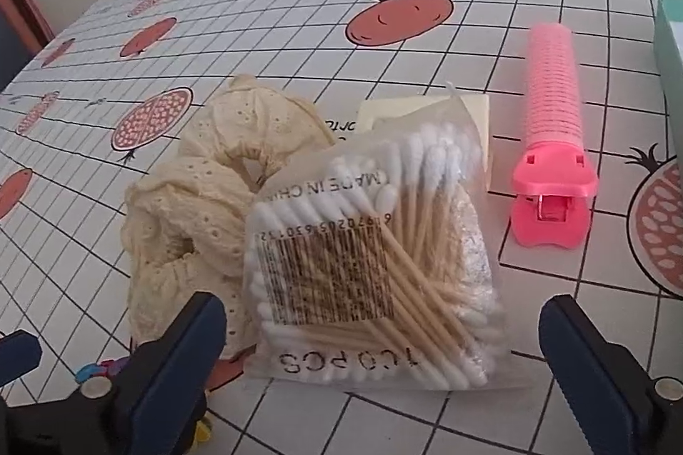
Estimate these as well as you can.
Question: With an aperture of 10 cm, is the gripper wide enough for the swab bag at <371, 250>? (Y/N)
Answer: Y

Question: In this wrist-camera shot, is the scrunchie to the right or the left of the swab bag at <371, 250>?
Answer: left

